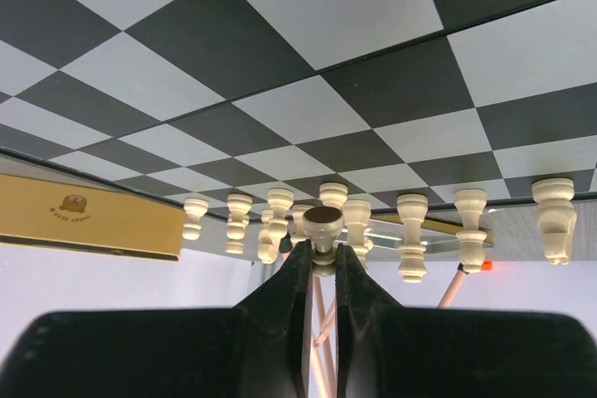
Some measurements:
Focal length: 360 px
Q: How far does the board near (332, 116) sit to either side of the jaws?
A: 0.5 centimetres to the right
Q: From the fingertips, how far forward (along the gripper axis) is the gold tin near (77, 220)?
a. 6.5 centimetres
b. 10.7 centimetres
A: b.
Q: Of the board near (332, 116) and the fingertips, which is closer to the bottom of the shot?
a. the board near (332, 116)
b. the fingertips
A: b.
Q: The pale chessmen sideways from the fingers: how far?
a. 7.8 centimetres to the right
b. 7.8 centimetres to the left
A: a.
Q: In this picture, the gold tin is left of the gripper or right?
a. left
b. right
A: a.
